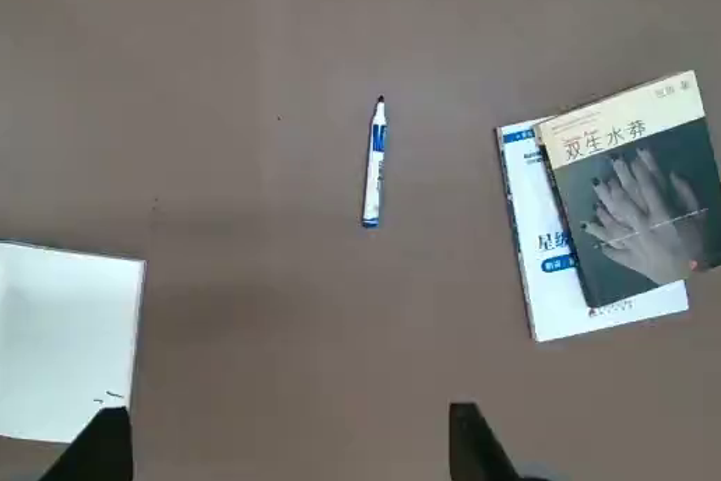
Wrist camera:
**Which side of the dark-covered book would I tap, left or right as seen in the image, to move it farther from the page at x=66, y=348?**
Left.

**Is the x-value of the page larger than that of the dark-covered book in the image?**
No.

